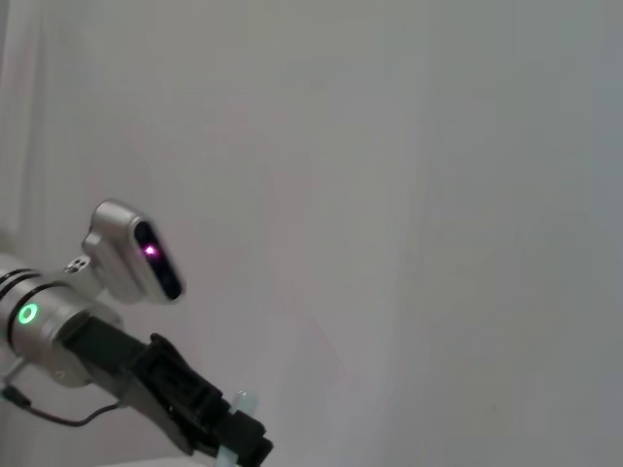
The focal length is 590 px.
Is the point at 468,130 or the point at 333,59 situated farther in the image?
the point at 333,59

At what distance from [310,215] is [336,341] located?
0.173 metres

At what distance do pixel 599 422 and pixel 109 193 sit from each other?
973 millimetres

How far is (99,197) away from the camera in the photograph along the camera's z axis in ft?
3.961

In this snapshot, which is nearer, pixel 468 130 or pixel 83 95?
pixel 468 130

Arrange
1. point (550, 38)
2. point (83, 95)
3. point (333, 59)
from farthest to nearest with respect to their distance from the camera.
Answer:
point (83, 95), point (333, 59), point (550, 38)

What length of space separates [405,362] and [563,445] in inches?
7.16

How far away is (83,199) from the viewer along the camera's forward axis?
126.3 cm

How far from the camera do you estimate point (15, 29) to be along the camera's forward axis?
5.301 ft

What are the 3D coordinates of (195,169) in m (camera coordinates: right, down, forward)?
(-0.206, -0.109, 0.988)

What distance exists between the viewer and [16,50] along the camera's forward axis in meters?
1.597

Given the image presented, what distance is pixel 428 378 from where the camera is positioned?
2.092 feet

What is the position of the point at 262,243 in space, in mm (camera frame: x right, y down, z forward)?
(-81, 13, 855)

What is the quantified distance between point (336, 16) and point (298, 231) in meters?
0.289

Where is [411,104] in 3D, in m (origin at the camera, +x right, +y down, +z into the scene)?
(0.109, -0.153, 0.692)

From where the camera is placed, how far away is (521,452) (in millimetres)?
560

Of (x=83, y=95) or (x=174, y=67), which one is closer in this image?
(x=174, y=67)

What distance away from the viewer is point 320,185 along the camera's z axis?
0.781 m

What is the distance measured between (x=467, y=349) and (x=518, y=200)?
0.526 ft

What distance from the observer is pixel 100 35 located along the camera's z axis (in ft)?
4.112

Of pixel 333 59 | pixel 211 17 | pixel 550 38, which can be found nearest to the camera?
pixel 550 38

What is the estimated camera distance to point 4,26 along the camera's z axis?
1630mm

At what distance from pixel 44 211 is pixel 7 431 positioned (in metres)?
0.561
